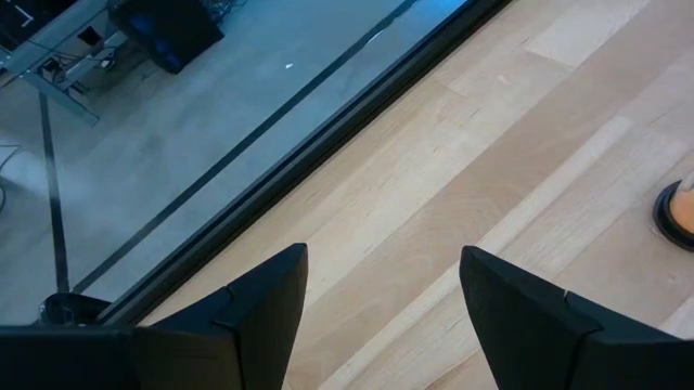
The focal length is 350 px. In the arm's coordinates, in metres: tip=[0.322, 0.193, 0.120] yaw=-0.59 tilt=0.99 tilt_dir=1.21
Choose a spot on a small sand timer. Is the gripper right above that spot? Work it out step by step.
Small sand timer: at (673, 210)
Where the gripper would land: (437, 344)
Offset right in the picture ~ 0.141 m
Offset up in the picture ~ 0.059 m
Picture right, in the arm's axes = (cos(yaw), sin(yaw)) = (cos(-0.59), sin(-0.59)) = (0.831, -0.556)
Picture up, in the arm's axes = (-sin(yaw), cos(yaw)) = (0.556, 0.831)
Move = offset right * picture right + offset up * picture up = 0.141 * (0.831, -0.556) + 0.059 * (0.556, 0.831) = (0.150, -0.029) m
New position = tip + move = (0.322, 0.193) + (0.150, -0.029) = (0.472, 0.164) m
Distance to move = sqrt(0.150**2 + (-0.029)**2) = 0.153 m
Lined up (within 0.02 m)? 0.153 >= 0.02, so no
